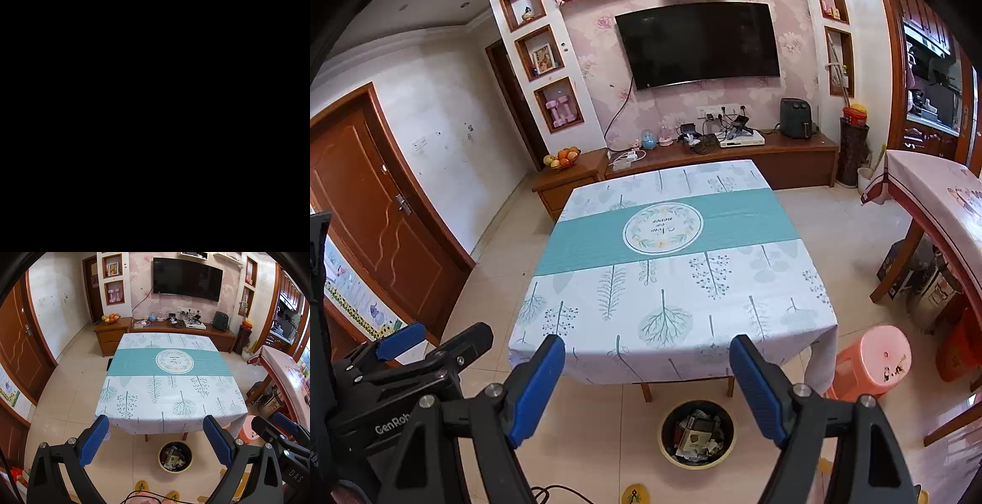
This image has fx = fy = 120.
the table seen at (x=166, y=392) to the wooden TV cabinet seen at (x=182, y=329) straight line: 4.4 feet
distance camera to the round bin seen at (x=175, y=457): 2.3 feet
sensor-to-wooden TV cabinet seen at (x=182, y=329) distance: 5.0 feet
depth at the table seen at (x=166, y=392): 1.6 feet
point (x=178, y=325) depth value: 5.2 feet
